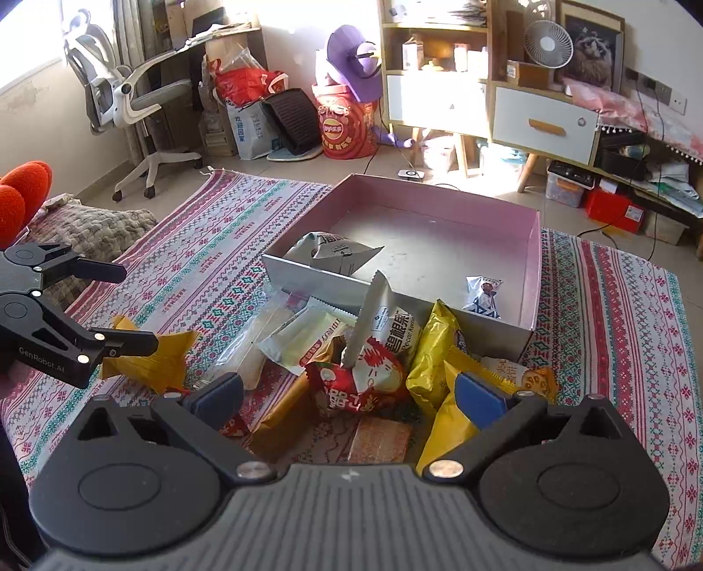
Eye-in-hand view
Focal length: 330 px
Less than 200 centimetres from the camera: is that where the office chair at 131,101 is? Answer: Yep
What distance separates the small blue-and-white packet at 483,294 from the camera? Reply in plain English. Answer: From where the picture was taken, the small blue-and-white packet at 483,294 is about 26.9 centimetres away.
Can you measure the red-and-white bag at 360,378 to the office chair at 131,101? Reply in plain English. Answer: A string stretched from the red-and-white bag at 360,378 to the office chair at 131,101 would measure 167.1 centimetres.
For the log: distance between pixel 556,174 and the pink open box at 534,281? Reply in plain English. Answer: Between pixel 556,174 and the pink open box at 534,281, the distance is 96.9 centimetres.
